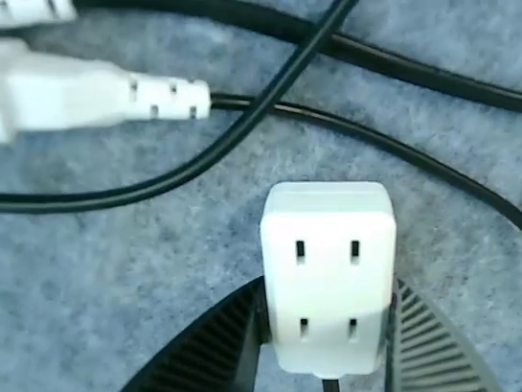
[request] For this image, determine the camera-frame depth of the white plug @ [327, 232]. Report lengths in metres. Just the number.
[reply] 0.103
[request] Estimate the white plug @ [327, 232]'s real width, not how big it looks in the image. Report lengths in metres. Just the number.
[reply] 0.032
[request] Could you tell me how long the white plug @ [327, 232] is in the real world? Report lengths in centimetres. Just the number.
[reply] 5.6
